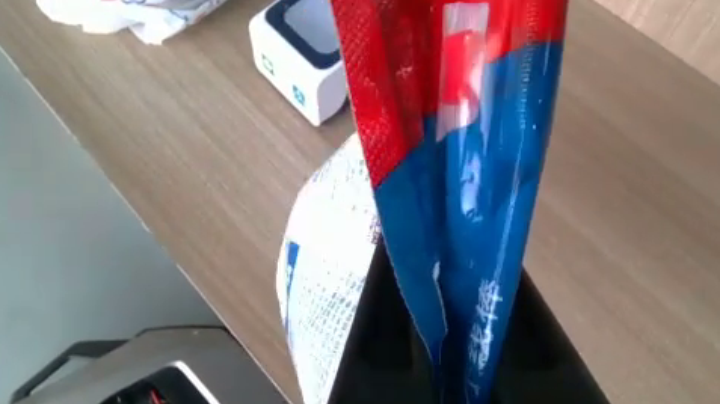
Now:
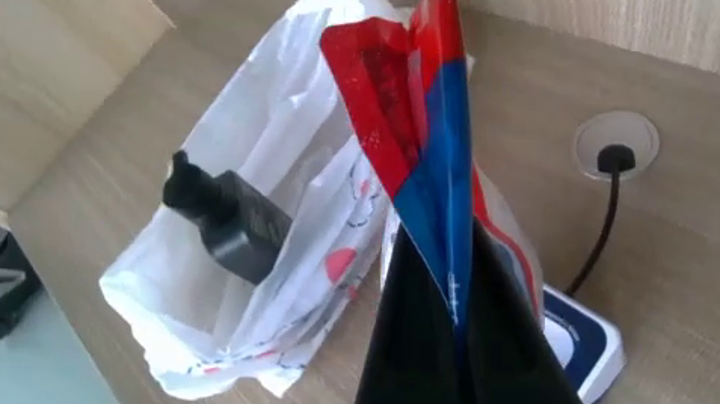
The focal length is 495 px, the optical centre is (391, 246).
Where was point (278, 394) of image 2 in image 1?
[156, 42]
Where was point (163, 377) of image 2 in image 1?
[49, 9]
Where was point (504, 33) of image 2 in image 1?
out of view
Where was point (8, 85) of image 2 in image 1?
out of view
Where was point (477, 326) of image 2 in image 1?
on the gripper
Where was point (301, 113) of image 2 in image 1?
out of view
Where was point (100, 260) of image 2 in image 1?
out of view
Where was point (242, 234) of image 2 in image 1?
out of view
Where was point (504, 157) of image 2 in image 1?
out of view
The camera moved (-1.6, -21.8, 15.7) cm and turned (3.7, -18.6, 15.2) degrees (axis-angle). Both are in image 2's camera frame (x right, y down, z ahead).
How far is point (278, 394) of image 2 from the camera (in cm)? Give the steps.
In image 1: (156, 42)
Lens distortion: small
With the camera's turn undone = (156, 42) rotated by (-3.7, 18.6, -15.2) degrees = (299, 137)
Parallax in y = 137 - 394 = -257 px
Pixels from centre = 137 - 246 = -109 px
Depth = (focal length * move down - pixels from centre * move ahead) / parallax = (495 * (-21.8) - (-109) * 15.7) / (-257) = (-10791 - (-1711.3)) / (-257) = -9079.7 / (-257) = 35.3 cm
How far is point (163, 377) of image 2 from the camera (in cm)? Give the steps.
In image 1: (49, 9)
Lens distortion: small
With the camera's turn undone = (49, 9) rotated by (-3.7, 18.6, -15.2) degrees = (216, 141)
Parallax in y = 141 - 377 = -236 px
Pixels from centre = 141 - 246 = -105 px
Depth = (focal length * move down - pixels from centre * move ahead) / parallax = (495 * (-21.8) - (-105) * 15.7) / (-236) = (-10791 - (-1648.5)) / (-236) = -9142.5 / (-236) = 38.7 cm
